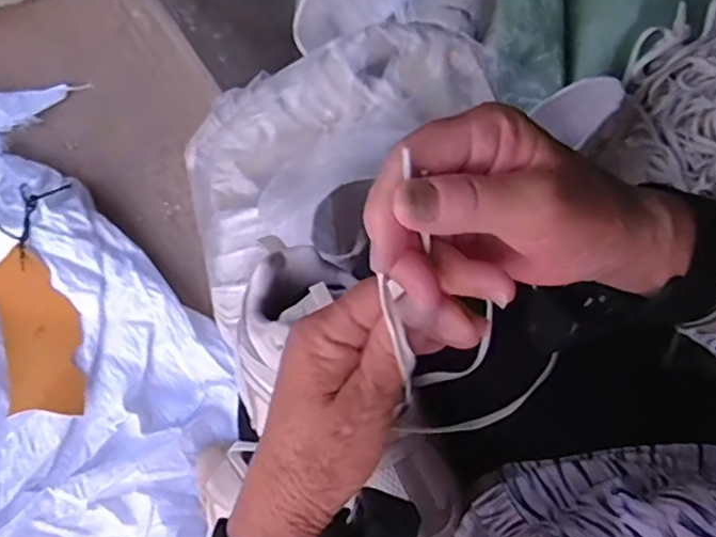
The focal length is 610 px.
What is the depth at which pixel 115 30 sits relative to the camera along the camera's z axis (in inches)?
41.22

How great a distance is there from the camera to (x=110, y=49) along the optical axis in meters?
1.034

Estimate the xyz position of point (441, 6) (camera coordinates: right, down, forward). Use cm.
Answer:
(10.9, -33.8, 78.7)

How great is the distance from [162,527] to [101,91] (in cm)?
66.8

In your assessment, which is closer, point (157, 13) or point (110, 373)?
point (110, 373)

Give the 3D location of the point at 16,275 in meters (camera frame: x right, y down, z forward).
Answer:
(-0.451, 0.010, 0.842)

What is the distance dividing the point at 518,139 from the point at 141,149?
2.758 feet

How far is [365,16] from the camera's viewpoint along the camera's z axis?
0.852 metres

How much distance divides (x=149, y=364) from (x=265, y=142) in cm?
33.1

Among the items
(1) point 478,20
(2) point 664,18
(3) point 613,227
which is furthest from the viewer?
(1) point 478,20

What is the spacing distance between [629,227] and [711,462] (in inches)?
9.85

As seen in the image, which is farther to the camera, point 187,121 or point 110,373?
point 187,121

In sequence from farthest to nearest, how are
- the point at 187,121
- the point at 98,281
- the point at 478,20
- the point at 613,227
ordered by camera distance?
1. the point at 187,121
2. the point at 98,281
3. the point at 478,20
4. the point at 613,227

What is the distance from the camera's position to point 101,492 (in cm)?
76.3

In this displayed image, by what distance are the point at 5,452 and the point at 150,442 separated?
0.185 meters

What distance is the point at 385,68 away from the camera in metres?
0.750

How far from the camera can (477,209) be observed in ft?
0.714

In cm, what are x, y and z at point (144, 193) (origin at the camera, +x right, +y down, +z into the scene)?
(-31.9, -11.3, 94.3)

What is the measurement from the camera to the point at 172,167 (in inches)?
37.47

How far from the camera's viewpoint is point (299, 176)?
28.07 inches

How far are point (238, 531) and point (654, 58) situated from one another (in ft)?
2.345

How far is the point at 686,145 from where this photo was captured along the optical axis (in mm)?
676

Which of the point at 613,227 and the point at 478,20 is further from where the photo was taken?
the point at 478,20
